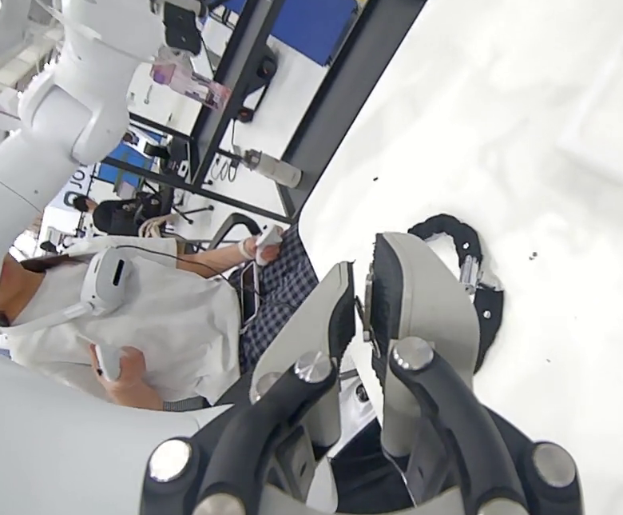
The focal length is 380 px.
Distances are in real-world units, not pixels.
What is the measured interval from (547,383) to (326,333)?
0.320 meters

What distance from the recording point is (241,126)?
3958 millimetres

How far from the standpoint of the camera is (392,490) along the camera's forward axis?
81.2 centimetres

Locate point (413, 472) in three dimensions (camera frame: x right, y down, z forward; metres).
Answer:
(0.024, 0.053, 0.089)

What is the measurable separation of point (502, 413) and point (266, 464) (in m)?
0.361

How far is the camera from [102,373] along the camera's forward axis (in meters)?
0.822

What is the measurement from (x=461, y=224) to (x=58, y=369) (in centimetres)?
84.8

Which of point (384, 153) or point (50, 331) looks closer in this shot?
point (384, 153)

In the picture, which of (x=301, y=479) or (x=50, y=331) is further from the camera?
(x=50, y=331)

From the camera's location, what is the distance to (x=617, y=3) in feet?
1.099

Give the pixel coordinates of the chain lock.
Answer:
(468, 263)

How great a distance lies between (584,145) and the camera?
30.3 centimetres

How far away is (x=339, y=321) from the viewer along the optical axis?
4.36 inches

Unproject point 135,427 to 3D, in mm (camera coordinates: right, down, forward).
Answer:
(-201, 194, 466)

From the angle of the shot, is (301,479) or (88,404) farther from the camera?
(88,404)

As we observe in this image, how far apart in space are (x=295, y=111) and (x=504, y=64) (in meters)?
2.507

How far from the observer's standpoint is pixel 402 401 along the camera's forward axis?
86 millimetres

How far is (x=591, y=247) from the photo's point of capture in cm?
31.3
